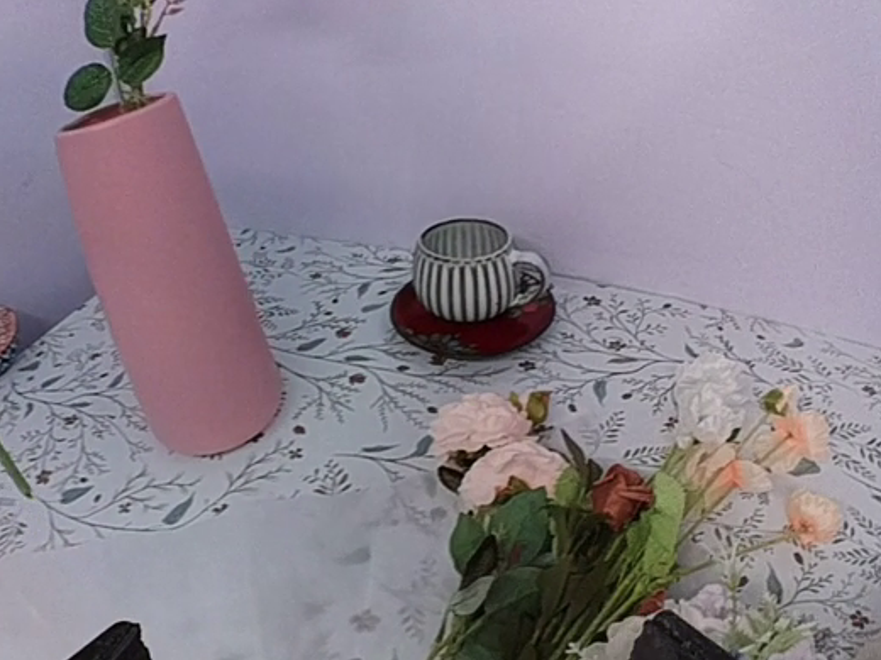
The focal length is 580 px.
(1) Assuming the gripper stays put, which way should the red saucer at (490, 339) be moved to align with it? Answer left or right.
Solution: left
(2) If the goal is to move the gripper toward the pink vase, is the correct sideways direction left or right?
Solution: left
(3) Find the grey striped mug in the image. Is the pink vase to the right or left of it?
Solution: left
